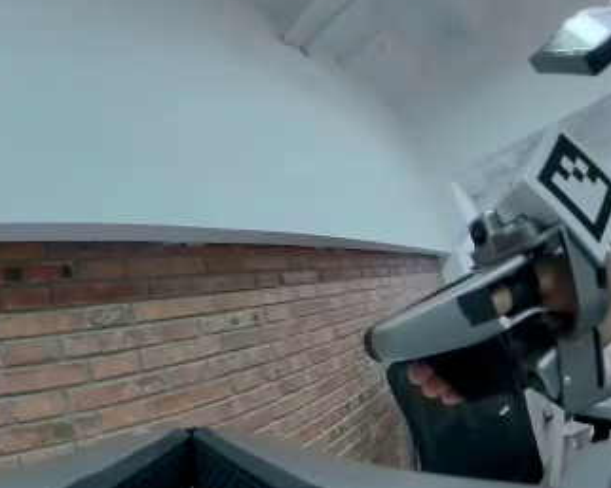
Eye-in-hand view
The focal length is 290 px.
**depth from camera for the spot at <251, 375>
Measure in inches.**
The camera is 30.3 inches from the spot at <251, 375>.

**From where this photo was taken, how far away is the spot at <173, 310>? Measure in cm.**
Looks like 65.4 centimetres.

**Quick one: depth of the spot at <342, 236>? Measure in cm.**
Depth: 119.3 centimetres.

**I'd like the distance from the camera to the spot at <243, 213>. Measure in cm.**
Approximately 79.0 centimetres.

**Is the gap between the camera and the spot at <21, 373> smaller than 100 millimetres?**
No

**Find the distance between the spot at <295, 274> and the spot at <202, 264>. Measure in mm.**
I'd say 409 millimetres.

